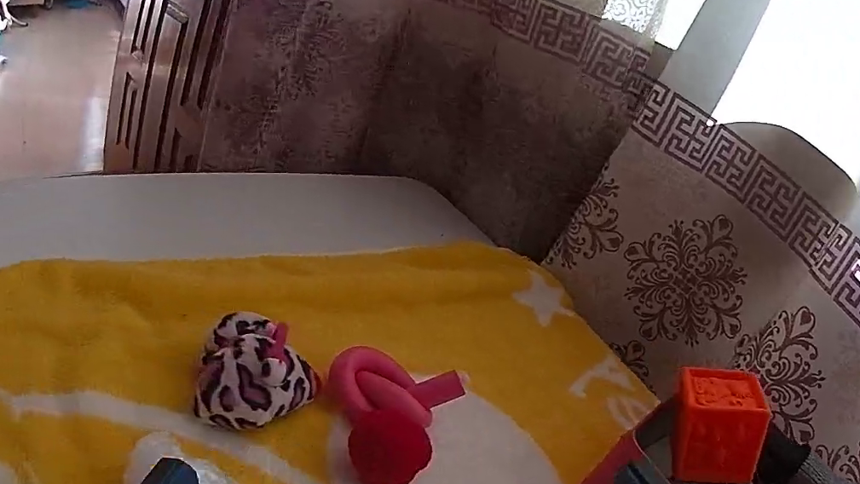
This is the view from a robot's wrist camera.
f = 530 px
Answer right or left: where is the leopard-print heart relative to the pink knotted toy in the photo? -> left
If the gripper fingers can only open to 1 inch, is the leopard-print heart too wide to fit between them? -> yep
